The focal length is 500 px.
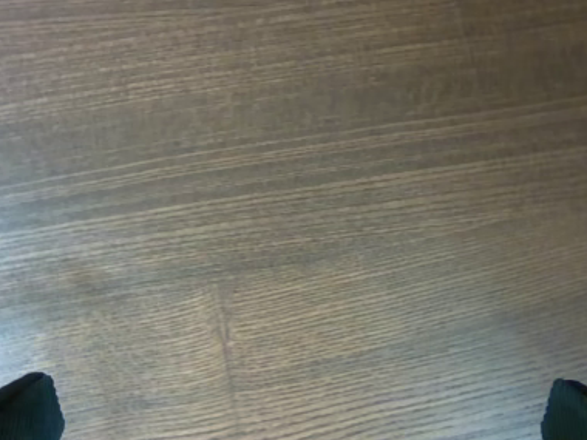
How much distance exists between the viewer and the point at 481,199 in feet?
0.916

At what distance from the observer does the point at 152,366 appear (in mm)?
252

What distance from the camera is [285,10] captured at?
288 mm

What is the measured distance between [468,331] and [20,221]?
0.241 meters

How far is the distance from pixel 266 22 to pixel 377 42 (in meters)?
0.065

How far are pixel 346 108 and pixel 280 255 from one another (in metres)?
0.091

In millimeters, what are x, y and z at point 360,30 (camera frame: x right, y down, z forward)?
(39, -111, 290)

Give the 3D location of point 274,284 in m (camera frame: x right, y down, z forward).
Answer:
(-0.010, 0.034, 0.263)

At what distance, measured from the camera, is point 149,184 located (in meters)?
0.266

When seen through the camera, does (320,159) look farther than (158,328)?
Yes

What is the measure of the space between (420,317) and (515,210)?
8.2cm

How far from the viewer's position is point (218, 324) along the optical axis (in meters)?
0.257

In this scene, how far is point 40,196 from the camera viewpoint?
261 mm

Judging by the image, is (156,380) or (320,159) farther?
(320,159)

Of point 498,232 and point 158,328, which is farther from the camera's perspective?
point 498,232

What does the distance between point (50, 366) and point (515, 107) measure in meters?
0.289

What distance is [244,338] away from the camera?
0.845 feet

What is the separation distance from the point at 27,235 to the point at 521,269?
26.4cm

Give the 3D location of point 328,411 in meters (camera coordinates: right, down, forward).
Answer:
(0.018, 0.097, 0.255)

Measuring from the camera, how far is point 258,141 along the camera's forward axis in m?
0.275

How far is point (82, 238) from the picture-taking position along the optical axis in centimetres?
25.9
